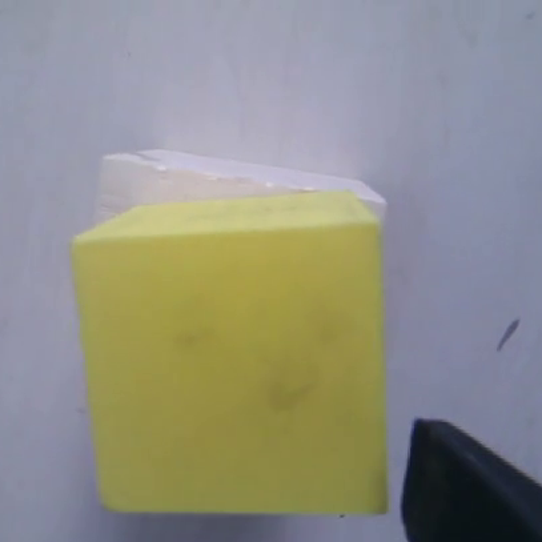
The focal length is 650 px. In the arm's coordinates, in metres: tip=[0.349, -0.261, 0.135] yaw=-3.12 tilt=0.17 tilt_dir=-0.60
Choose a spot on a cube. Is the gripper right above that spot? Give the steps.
Cube: at (231, 313)
Spot straight below the gripper: (207, 438)
Offset right in the picture ≈ 0.005 m
Offset up in the picture ≈ 0.026 m
Picture right, in the arm's axes = (cos(yaw), sin(yaw)) = (cos(-3.12), sin(-3.12)) = (-1.000, -0.022)
Picture up, in the arm's axes = (-sin(yaw), cos(yaw)) = (0.022, -1.000)
Move = offset right × picture right + offset up × picture up = 0.005 × (-1.000, -0.022) + 0.026 × (0.022, -1.000) = (-0.004, -0.026) m
New position = tip + move = (0.349, -0.261) + (-0.004, -0.026) = (0.345, -0.287) m
Length of the move = √((-0.004)² + (-0.026)²) = 0.026 m
Lined up (within 0.02 m)? 0.026 ≥ 0.02, so no
